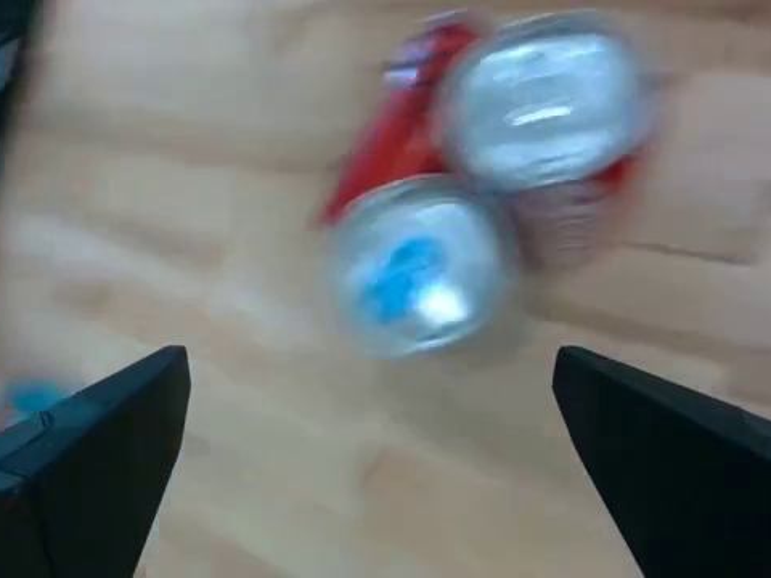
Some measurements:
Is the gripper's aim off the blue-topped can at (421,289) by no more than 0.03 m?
yes
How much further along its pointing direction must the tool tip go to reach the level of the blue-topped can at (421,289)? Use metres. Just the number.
0.046
